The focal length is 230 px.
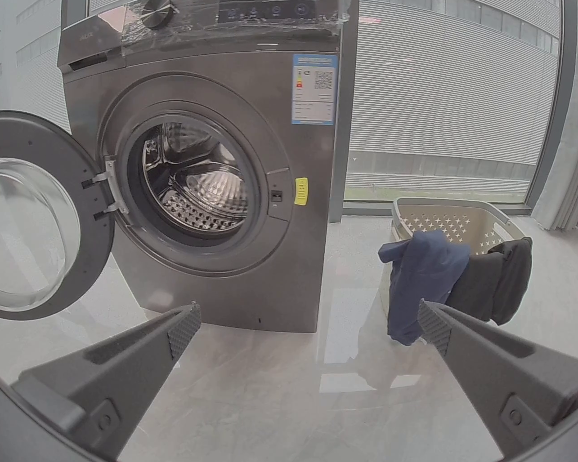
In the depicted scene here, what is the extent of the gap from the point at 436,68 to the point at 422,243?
39.41 inches

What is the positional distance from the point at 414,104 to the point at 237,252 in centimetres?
109.8

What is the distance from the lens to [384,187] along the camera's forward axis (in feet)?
4.078

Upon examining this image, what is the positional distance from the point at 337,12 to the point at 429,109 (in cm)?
103.2

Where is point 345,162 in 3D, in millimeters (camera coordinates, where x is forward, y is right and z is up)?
(1019, 260, 314)

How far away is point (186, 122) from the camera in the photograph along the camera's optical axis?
36.3 centimetres

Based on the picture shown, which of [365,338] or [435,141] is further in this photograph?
[435,141]

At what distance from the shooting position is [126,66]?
0.998ft

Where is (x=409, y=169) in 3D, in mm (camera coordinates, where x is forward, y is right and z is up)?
(1170, 673, 327)

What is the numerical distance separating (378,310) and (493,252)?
408 millimetres

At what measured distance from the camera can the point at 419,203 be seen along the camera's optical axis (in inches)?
26.30

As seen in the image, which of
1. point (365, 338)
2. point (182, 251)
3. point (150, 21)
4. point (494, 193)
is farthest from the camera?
point (494, 193)

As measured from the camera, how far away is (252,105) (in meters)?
0.335

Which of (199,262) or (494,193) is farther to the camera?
(494,193)

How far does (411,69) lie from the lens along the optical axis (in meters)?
0.861

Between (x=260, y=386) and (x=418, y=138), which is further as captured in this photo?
(x=418, y=138)

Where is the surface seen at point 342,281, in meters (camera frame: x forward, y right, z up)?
(0.870, 0.196, -0.194)

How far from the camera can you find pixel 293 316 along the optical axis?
0.633 meters

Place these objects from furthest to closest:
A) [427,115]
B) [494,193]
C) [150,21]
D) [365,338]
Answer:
[494,193] → [427,115] → [365,338] → [150,21]

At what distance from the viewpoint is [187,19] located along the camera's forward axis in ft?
0.829

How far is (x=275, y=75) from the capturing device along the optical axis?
11.93 inches

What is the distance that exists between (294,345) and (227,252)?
1.171ft

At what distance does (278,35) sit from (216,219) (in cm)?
53.9
